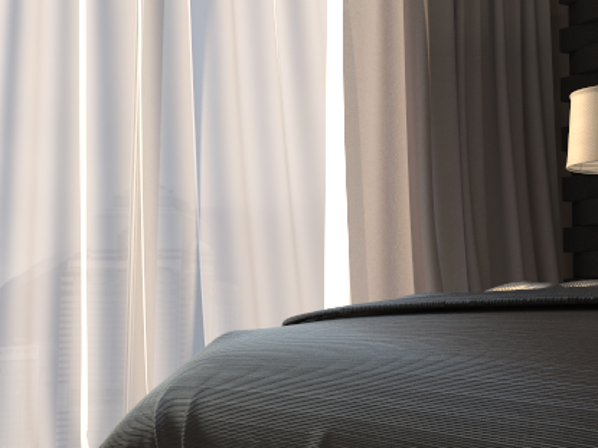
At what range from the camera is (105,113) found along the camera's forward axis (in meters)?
4.06

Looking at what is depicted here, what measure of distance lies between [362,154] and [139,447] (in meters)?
2.29

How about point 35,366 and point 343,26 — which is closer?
point 35,366

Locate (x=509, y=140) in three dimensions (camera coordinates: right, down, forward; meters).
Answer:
(0.79, -0.31, 4.79)

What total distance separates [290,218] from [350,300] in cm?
38

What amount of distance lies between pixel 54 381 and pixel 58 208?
495 mm

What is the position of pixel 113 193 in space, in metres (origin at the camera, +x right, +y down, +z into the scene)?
(-0.54, -0.10, 4.04)

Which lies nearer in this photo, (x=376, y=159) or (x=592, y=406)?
(x=592, y=406)

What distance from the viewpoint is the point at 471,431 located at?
145cm

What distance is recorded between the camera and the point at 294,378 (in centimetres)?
195

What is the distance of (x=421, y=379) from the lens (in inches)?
64.0

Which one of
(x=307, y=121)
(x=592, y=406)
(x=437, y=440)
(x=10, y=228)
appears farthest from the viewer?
(x=307, y=121)

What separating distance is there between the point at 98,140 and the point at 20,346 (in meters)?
0.65

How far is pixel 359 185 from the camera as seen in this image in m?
4.53

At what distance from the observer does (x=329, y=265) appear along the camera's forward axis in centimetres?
448

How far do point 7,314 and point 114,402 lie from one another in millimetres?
417

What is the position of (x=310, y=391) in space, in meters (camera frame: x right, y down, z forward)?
(0.02, 0.24, 1.86)

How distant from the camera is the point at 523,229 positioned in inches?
191

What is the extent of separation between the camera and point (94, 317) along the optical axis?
160 inches

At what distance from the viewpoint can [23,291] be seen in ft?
12.7

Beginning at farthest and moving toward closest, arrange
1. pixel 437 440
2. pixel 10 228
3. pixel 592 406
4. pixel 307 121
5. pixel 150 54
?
pixel 307 121, pixel 150 54, pixel 10 228, pixel 437 440, pixel 592 406

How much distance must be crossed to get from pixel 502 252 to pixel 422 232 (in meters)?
0.42

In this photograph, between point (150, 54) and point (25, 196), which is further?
point (150, 54)
